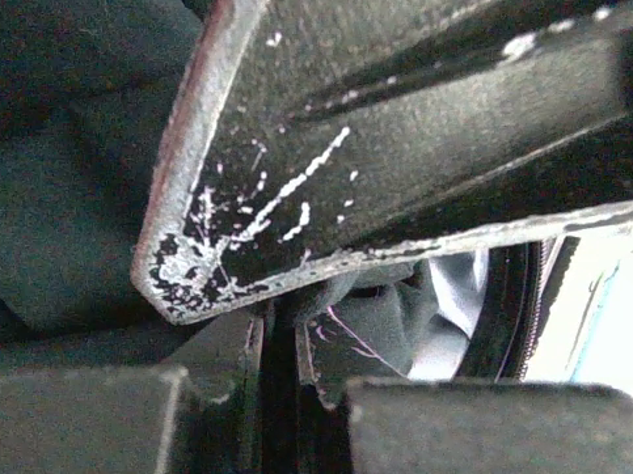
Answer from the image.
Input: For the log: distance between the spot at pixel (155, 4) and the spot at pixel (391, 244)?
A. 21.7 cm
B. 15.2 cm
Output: B.
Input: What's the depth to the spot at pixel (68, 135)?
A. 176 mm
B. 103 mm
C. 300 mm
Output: A.
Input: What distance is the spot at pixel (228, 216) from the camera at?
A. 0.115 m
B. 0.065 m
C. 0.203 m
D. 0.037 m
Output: B.
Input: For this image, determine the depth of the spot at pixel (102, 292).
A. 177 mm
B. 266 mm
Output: A.
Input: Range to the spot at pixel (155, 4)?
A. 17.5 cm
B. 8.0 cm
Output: A.
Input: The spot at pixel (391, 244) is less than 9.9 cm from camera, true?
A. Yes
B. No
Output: A.
